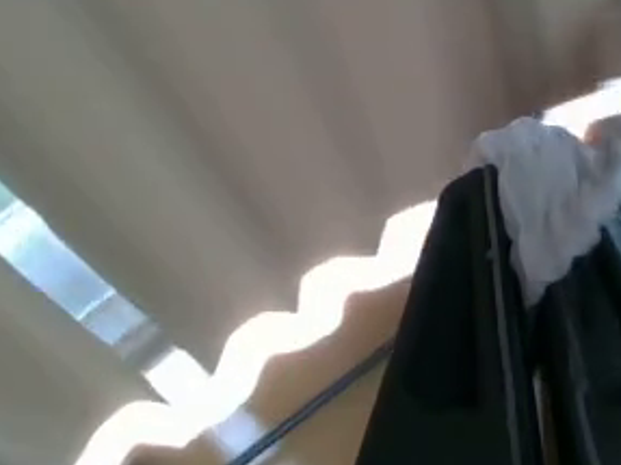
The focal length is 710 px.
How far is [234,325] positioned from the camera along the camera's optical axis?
1245 millimetres

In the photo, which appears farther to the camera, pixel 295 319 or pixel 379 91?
pixel 295 319

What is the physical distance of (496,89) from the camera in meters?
1.17

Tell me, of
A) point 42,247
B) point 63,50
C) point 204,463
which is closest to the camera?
point 63,50

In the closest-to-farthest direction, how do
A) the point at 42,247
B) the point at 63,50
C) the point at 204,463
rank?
the point at 63,50, the point at 42,247, the point at 204,463

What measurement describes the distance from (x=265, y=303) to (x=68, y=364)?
0.993 feet

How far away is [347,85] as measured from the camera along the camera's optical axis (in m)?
1.05

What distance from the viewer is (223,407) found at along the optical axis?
4.206ft

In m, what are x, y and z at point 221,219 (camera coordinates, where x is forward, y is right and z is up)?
(1.093, -0.123, 0.021)

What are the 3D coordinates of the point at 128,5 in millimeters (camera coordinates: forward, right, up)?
(866, -200, 260)

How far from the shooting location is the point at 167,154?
0.99 m

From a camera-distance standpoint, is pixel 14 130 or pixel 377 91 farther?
pixel 377 91

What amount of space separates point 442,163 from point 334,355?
1.252 ft

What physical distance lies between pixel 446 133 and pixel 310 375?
0.47m

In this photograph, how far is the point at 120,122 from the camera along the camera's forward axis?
0.94 m

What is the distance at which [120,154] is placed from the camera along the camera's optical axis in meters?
0.97

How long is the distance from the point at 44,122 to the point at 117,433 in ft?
1.99

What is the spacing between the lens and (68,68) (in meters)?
0.88

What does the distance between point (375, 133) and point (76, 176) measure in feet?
1.41

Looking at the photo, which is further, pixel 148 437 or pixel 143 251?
pixel 148 437

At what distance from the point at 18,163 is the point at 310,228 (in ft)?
1.42

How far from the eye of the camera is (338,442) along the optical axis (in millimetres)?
1156

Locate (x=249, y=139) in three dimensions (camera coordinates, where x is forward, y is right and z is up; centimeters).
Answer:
(104.3, -8.0, 13.2)
